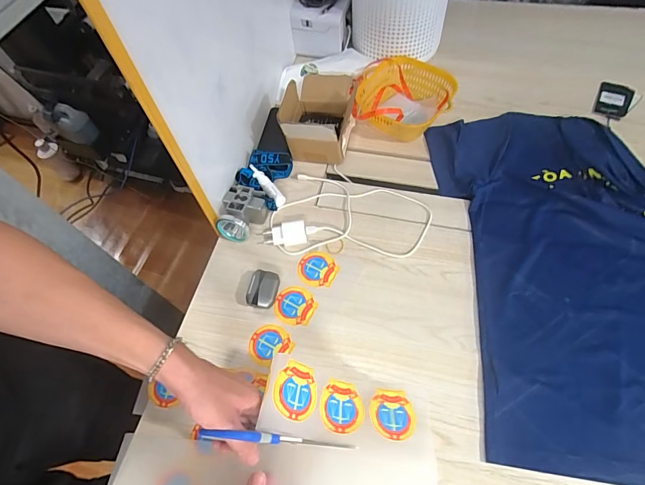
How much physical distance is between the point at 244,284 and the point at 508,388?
1.382 ft

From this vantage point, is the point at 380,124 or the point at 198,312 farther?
the point at 380,124

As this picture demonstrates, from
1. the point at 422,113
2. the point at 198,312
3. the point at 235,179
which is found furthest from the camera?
the point at 422,113

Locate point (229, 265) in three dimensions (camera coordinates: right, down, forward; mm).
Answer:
(-158, 39, 642)

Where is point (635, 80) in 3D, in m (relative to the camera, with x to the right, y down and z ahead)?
(0.692, -0.358, 0.835)

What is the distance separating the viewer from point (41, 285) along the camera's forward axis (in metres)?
0.352

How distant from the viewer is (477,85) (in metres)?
0.836

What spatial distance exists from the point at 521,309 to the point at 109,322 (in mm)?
559

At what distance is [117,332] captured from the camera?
0.384m

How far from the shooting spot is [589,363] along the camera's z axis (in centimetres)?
53.9

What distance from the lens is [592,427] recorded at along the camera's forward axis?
500 mm

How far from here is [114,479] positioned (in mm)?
505

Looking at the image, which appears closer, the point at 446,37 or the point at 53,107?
the point at 446,37

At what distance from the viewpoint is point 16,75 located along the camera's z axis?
132.7 centimetres

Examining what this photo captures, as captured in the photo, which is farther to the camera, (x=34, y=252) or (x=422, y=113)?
(x=422, y=113)

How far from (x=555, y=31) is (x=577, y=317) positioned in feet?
2.376

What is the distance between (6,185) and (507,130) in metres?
0.822

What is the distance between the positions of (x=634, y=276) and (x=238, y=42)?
0.745 metres

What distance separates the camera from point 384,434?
490 millimetres

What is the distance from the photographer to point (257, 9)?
71.1 cm

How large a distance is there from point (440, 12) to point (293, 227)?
1.685 ft

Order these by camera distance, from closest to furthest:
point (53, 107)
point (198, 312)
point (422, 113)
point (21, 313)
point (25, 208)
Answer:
point (21, 313)
point (25, 208)
point (198, 312)
point (422, 113)
point (53, 107)

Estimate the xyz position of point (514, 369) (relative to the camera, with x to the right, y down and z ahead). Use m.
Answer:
(0.272, 0.181, 0.536)
